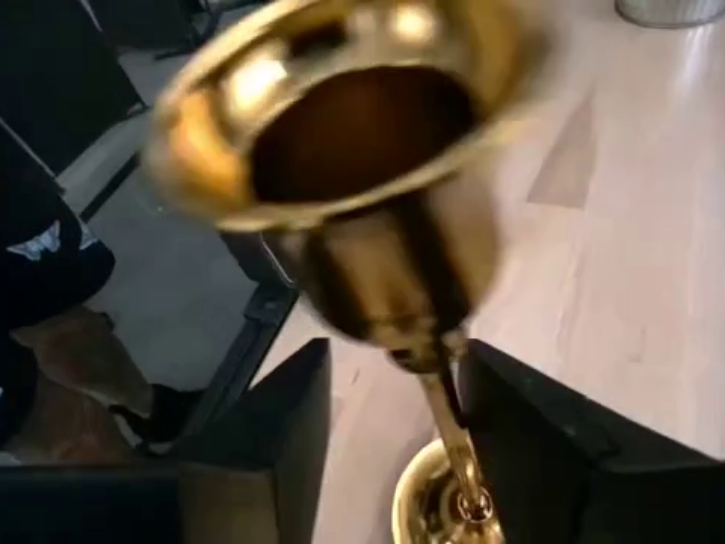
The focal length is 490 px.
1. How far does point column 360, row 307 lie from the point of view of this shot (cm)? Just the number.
9
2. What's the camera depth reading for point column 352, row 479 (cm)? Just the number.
21
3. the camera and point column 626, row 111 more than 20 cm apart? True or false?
True
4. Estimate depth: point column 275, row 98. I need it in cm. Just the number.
10
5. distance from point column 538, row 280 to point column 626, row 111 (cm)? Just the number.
14
